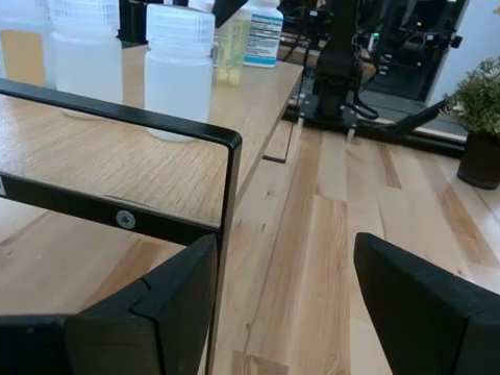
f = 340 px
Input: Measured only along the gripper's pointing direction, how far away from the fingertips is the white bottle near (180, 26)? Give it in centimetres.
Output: 6.6 centimetres
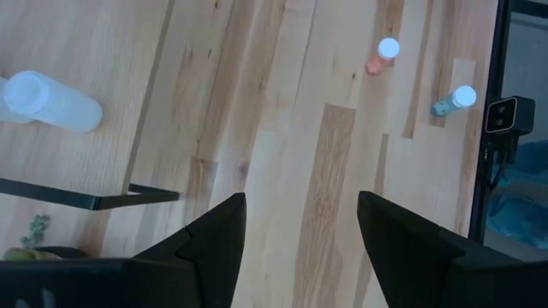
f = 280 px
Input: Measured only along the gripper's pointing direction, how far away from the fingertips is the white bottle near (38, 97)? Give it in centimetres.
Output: 9.5 centimetres
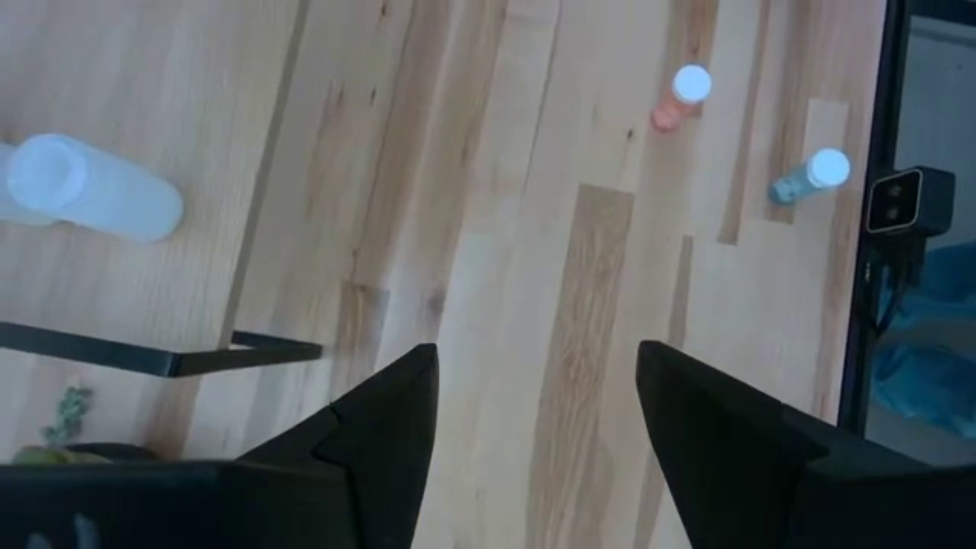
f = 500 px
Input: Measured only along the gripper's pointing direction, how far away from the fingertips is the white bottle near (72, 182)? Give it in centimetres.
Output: 9.4 centimetres
